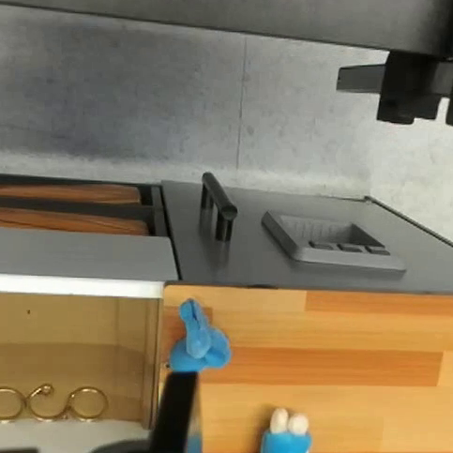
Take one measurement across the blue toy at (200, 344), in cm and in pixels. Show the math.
Real size: about 4.9 cm
Edges: (200, 305), (200, 370)
Apparent size = 370 - 305 = 65 px
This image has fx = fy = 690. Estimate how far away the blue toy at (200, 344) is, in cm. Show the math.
Depth = focal length * real size / apparent size = 690 * 4.9 / 65 = 52.0 cm
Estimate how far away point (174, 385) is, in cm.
14.4
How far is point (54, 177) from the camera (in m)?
0.96
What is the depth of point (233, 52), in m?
0.98
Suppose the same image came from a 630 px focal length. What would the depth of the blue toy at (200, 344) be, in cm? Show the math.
Depth = focal length * real size / apparent size = 630 * 4.9 / 65 = 47.5 cm
